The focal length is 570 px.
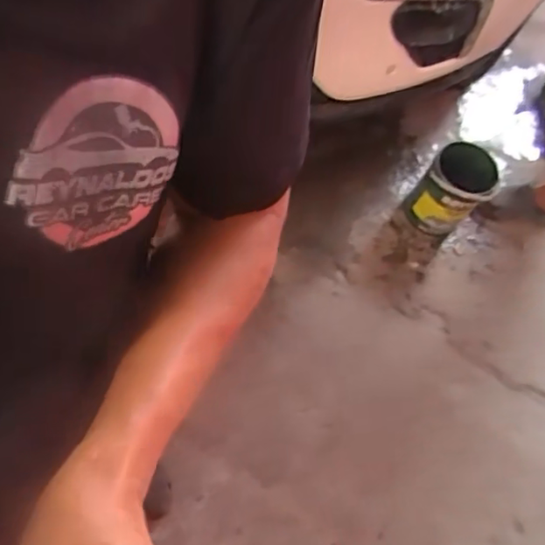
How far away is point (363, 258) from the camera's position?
161.4 centimetres

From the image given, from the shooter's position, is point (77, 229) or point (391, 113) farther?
point (391, 113)

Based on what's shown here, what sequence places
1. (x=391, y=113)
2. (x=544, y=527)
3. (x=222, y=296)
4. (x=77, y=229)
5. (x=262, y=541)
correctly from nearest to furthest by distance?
(x=77, y=229), (x=222, y=296), (x=262, y=541), (x=544, y=527), (x=391, y=113)

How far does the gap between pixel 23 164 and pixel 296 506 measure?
124.8 cm

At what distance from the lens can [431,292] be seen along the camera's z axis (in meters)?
1.62

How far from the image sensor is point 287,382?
141.5 cm

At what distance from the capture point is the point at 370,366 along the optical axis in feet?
4.88

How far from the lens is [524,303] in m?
1.67

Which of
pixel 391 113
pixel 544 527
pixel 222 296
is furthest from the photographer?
pixel 391 113

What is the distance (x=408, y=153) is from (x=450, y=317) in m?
0.49

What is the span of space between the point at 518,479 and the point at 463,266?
1.893 ft

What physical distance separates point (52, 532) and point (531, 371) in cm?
151.7

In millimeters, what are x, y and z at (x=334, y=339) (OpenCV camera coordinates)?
(152, 180, 1490)

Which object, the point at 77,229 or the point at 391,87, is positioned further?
the point at 391,87

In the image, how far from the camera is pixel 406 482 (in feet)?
4.54

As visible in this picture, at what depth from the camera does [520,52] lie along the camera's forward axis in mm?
1929

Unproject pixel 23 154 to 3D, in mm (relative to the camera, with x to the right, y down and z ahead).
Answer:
(-93, -43, 212)

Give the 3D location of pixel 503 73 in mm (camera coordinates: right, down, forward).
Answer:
(653, -556, 1905)

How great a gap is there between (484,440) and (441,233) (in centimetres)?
57.0

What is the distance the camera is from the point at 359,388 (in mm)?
1449

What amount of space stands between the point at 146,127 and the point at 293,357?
1.23 m

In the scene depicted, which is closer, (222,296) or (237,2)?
(237,2)

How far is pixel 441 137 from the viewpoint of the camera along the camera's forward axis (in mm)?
1862
